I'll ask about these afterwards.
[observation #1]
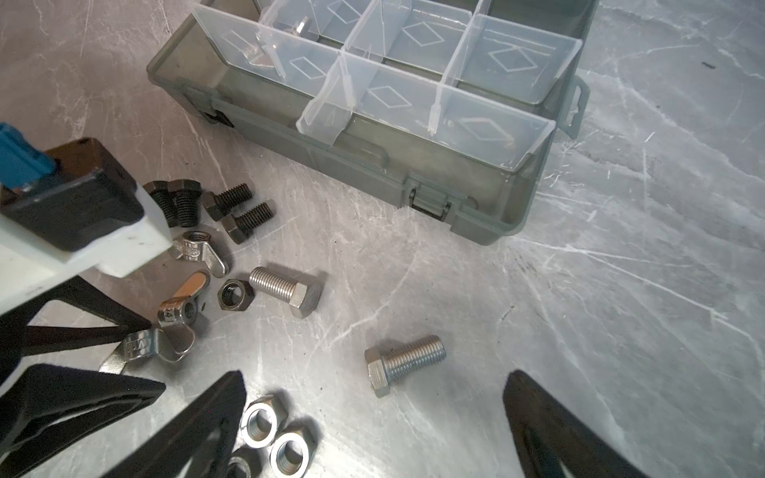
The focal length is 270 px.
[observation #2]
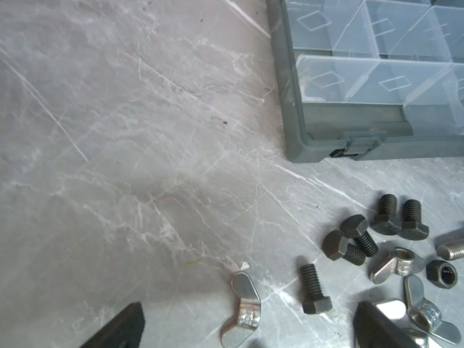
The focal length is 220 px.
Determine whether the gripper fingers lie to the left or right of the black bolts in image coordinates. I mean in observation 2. Left
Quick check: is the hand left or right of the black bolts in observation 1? Right
